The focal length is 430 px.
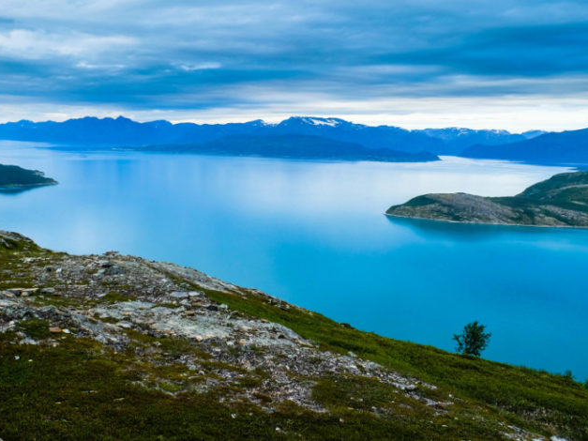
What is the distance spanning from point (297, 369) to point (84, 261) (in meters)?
32.3

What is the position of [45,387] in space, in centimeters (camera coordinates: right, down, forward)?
(-1226, 822, 2082)

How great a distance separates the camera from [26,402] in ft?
63.0

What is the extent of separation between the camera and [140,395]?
21.6 m

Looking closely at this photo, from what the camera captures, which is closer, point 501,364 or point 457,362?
point 457,362

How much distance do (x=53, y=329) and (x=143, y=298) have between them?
1332 cm

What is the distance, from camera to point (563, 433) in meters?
28.3

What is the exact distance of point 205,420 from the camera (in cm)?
2028

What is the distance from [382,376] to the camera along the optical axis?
33054 mm

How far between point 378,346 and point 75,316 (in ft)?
97.0

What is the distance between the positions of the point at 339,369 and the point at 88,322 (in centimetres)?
1854

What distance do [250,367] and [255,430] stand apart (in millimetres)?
8837

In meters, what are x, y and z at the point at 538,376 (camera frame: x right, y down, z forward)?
(28.09, 17.99, 50.30)

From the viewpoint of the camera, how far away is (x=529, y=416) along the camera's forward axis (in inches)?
1219

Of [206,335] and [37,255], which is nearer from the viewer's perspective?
[206,335]

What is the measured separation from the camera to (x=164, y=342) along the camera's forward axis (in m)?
30.4

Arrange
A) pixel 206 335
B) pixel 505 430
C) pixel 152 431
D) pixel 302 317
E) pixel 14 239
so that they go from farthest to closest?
pixel 14 239 → pixel 302 317 → pixel 206 335 → pixel 505 430 → pixel 152 431

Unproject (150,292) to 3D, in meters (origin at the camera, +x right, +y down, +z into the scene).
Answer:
(-14.37, 7.20, 42.55)

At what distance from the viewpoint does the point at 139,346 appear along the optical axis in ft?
95.2

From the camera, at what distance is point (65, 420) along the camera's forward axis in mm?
18357

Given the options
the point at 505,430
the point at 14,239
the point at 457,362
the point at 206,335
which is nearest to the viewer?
the point at 505,430

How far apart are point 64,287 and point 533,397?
42.2m
